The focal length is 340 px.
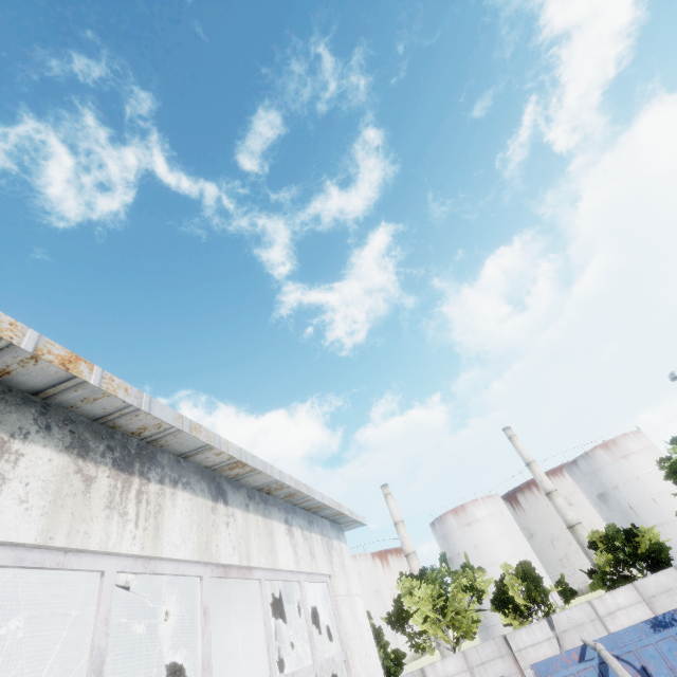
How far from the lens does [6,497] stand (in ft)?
6.82

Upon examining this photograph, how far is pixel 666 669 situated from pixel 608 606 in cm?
739

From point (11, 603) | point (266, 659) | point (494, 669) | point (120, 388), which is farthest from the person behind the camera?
point (494, 669)

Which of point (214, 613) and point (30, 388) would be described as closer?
point (30, 388)

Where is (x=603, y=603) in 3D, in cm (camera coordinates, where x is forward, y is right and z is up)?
(2242, 1755, -1755)

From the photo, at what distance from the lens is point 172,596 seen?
7.86 metres

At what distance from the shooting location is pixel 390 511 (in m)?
58.9

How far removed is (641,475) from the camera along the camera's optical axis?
159ft

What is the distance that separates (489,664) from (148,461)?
30742mm

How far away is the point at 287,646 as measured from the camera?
655cm

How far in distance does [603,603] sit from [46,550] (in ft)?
106

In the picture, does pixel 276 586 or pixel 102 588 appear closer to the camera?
pixel 102 588

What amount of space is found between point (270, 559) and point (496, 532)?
58.9 m

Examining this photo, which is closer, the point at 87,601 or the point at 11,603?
the point at 11,603

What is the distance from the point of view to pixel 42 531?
2.17 m

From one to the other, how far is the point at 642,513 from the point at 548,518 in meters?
38.2

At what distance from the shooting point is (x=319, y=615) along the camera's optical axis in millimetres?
6656

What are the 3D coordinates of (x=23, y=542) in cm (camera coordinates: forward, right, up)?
(205, -191, -124)

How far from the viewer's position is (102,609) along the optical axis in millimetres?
2340

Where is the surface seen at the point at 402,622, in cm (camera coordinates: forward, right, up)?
(2938, 555, -2465)

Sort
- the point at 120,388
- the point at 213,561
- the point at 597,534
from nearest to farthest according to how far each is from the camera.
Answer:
the point at 120,388, the point at 213,561, the point at 597,534

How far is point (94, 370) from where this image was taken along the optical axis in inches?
103

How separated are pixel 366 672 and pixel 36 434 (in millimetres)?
6144
